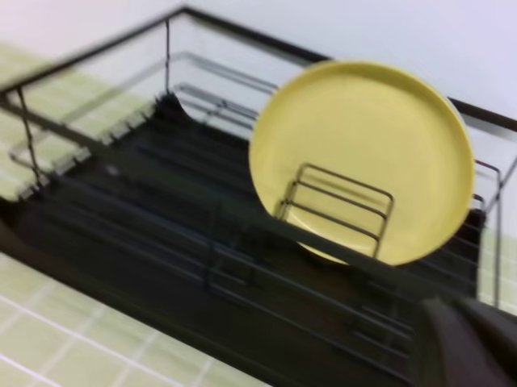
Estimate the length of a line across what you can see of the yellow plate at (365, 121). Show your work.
True size ≈ 18.7 cm
Opposite edges: (262, 112), (470, 198)
Apparent size = √((470 - 262)² + (198 - 112)²) = 225 px
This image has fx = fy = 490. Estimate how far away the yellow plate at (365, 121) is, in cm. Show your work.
Distance = focal length × true size / apparent size = 490 × 18.7 / 225 = 40.7 cm
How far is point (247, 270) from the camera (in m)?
0.438
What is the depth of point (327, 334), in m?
0.402
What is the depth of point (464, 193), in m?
0.406
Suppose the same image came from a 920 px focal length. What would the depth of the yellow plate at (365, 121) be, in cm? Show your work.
Distance = focal length × true size / apparent size = 920 × 18.7 / 225 = 76.5 cm
